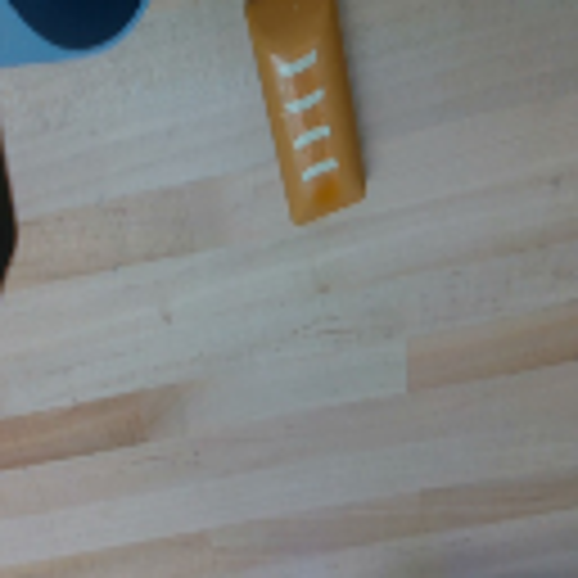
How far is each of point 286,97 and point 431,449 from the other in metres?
0.238

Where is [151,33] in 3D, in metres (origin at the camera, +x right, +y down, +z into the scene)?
(-0.077, -0.105, 0.312)

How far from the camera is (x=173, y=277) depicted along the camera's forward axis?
0.370 m

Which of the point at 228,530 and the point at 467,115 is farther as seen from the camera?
the point at 228,530

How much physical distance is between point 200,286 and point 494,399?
0.728ft

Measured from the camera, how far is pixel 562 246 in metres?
0.365

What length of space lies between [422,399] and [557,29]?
0.202 meters

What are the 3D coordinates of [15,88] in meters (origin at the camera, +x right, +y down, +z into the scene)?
(-0.156, -0.085, 0.321)

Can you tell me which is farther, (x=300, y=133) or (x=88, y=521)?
(x=88, y=521)

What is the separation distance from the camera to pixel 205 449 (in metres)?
0.428

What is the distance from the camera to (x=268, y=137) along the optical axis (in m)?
0.334

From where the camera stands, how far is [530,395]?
41.0 centimetres

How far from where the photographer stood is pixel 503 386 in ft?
1.335

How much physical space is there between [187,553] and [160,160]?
261 millimetres

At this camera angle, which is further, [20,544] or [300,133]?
[20,544]

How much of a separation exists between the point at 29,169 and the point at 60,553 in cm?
25.6

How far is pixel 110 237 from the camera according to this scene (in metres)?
0.359

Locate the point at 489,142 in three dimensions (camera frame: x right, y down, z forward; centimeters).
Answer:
(12.1, -6.6, 33.8)

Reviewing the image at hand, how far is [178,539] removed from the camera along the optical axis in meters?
0.465

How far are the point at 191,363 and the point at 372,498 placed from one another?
0.555 ft

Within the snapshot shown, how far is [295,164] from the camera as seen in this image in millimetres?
320
